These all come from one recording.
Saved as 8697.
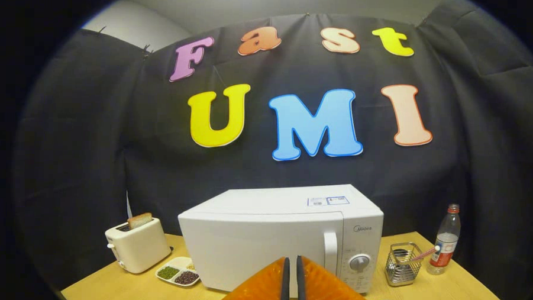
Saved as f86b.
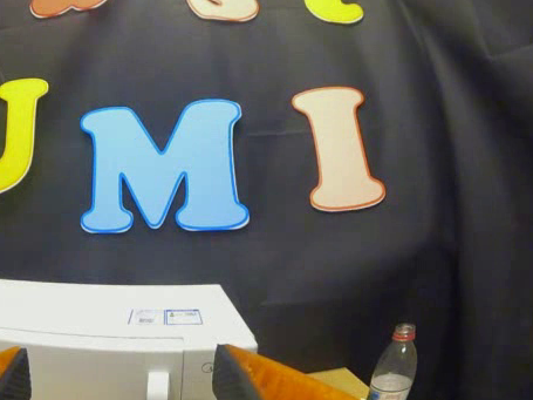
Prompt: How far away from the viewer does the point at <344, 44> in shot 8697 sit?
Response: roughly 73.2 cm

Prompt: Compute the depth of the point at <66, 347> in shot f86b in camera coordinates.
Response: roughly 29.2 cm

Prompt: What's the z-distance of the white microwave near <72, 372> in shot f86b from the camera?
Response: roughly 29.1 cm

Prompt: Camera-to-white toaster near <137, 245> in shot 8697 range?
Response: roughly 43.2 cm

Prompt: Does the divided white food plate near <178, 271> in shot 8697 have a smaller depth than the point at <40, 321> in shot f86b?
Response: no

